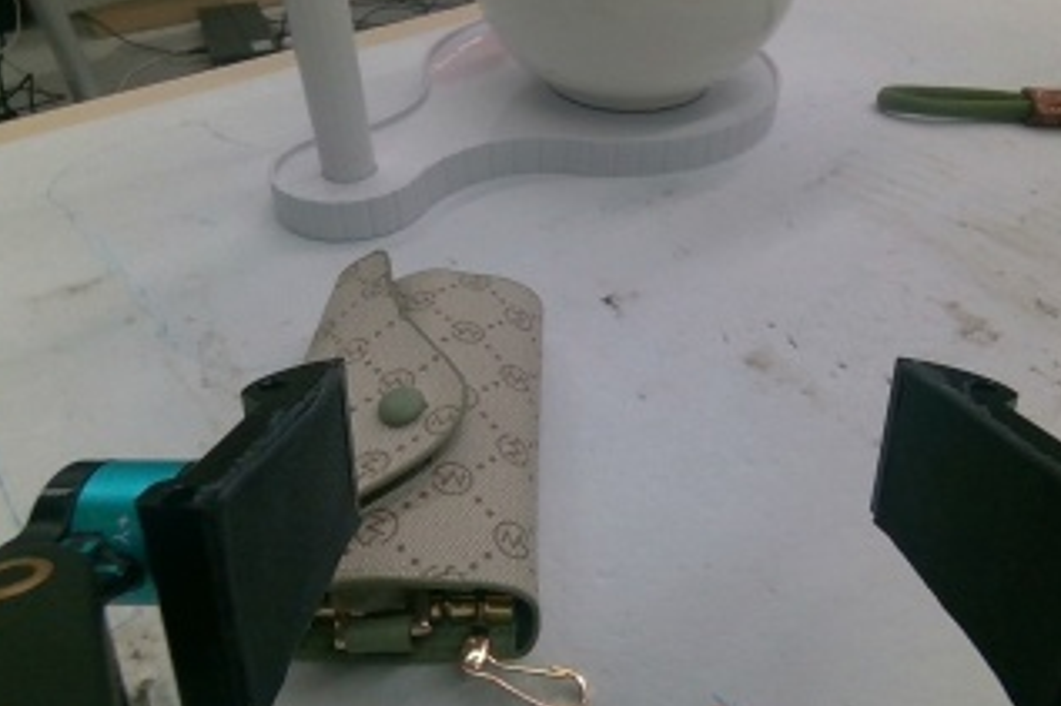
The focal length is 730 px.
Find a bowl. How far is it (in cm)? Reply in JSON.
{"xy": [627, 51], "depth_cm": 27.2}
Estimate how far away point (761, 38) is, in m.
0.287
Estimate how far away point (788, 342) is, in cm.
22.6
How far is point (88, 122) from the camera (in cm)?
32.7
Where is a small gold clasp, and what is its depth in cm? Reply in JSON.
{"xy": [480, 660], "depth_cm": 14.4}
